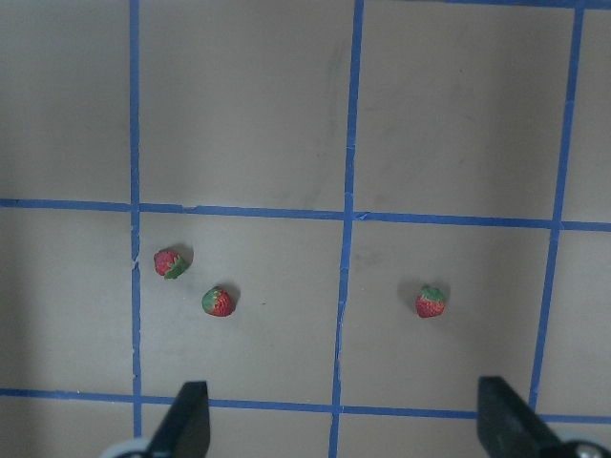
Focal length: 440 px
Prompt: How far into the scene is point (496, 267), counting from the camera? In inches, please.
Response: Point (496, 267) has a depth from the camera of 20.2 inches.

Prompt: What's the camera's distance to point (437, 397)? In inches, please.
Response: By my estimate, point (437, 397) is 21.1 inches from the camera.

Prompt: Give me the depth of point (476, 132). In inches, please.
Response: The distance from the camera to point (476, 132) comes out to 19.3 inches.

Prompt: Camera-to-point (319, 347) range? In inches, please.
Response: The estimated depth of point (319, 347) from the camera is 20.8 inches.

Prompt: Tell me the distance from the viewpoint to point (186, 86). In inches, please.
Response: Point (186, 86) is at a depth of 19.2 inches.

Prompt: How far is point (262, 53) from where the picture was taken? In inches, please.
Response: The camera depth at point (262, 53) is 19.0 inches.

